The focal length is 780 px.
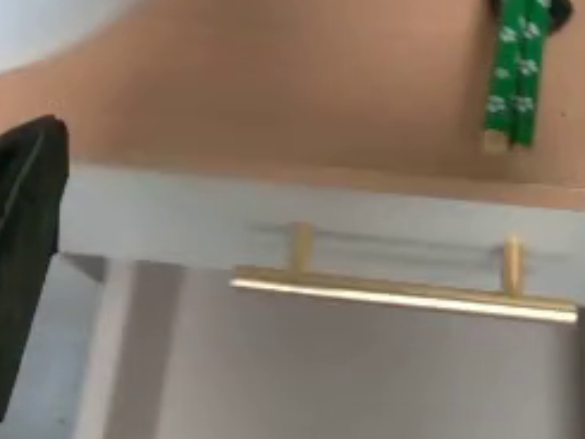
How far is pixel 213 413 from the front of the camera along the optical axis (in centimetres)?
62.2

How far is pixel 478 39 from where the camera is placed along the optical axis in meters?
0.27

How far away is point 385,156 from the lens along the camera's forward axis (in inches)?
10.17

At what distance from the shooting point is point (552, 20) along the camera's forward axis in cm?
26.5

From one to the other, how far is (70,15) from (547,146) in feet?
0.52

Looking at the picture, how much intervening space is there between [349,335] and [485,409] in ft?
0.40

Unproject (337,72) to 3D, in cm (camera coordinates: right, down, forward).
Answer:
(1.6, -5.1, 26.7)

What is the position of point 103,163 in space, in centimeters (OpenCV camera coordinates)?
(-6.3, -1.9, 26.3)

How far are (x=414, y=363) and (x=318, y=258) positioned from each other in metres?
0.27

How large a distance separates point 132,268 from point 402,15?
0.956ft

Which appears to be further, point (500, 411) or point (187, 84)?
point (500, 411)

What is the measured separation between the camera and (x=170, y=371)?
61.7 centimetres

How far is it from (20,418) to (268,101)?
866mm

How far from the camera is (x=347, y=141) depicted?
0.26 meters

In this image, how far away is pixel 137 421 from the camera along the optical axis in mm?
550

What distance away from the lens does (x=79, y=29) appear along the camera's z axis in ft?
0.80

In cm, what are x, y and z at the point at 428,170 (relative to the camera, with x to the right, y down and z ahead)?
(4.5, -1.7, 25.7)

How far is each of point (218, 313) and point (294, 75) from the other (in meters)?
0.40

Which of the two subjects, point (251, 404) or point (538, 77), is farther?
point (251, 404)

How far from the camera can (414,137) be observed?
0.853 feet
